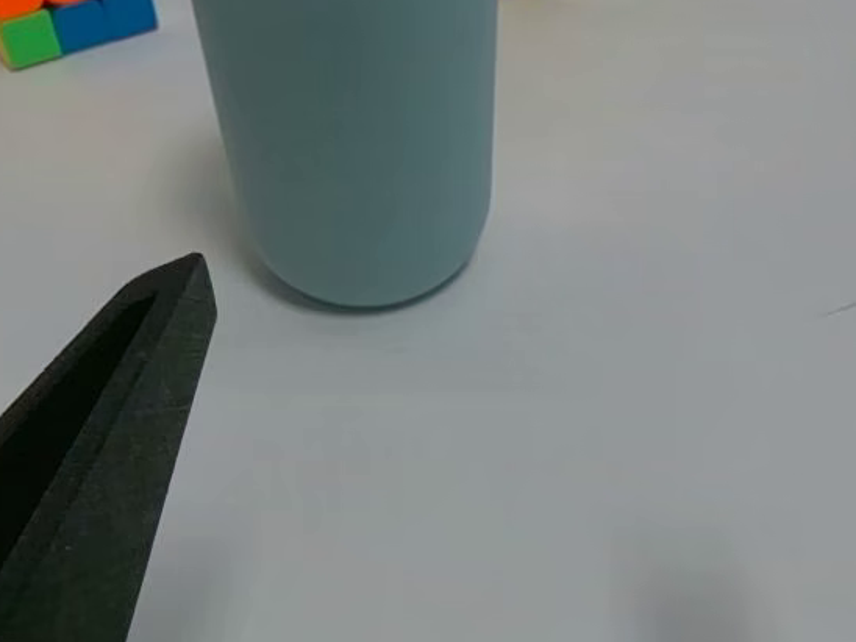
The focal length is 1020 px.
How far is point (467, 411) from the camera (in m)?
0.243
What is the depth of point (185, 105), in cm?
34.0
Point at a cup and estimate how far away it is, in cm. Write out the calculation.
Pixel: (347, 58)
Endpoints: (204, 55), (496, 67)
Apparent span = sqrt((496 - 204)^2 + (67 - 55)^2) = 292 px
Actual span: about 6.5 cm
Distance = focal length * actual span / apparent span = 1020 * 6.5 / 292 = 22.7 cm
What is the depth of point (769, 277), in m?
0.282
